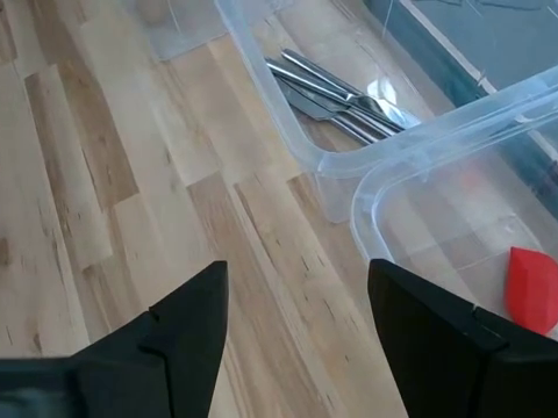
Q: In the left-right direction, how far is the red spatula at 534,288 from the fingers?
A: 7.7 in to the right
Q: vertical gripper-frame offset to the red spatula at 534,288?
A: 4.0 in down
